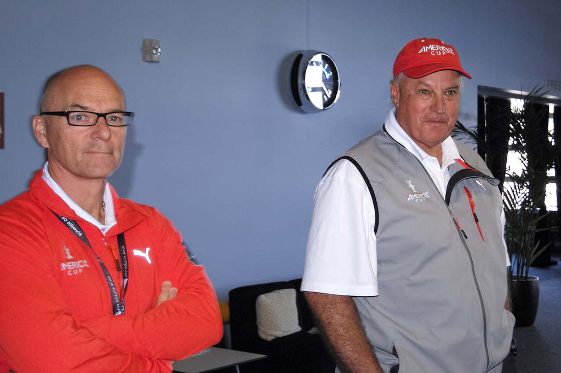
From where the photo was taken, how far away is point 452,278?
1.70 m

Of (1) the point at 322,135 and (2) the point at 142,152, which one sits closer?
(2) the point at 142,152

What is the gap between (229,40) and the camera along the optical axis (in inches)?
165

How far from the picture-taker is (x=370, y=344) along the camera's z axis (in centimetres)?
167

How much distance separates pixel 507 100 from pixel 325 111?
11.6 ft

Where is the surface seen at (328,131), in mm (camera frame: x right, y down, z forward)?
(398, -451, 4855)

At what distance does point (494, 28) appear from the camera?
21.8ft

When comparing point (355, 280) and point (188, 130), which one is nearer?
point (355, 280)

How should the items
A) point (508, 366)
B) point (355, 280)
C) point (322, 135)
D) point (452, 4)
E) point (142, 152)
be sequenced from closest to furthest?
1. point (355, 280)
2. point (508, 366)
3. point (142, 152)
4. point (322, 135)
5. point (452, 4)

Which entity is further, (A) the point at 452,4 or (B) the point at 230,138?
(A) the point at 452,4

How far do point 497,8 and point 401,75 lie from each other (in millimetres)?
5377

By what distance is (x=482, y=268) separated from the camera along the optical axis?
1.79 m

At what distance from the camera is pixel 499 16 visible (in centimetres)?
671

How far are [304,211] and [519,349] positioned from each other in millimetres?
2284

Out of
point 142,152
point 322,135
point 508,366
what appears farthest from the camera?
point 322,135

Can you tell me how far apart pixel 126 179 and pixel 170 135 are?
1.43 feet

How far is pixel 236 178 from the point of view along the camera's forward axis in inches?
166

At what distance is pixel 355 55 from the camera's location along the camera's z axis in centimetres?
508

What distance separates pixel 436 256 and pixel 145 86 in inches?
100

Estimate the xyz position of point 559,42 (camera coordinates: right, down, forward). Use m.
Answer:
(3.63, -1.88, 7.71)

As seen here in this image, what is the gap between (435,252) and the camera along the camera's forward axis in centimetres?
170

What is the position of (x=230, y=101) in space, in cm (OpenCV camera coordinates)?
(-35, -60, 419)

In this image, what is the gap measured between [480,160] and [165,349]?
1354 millimetres
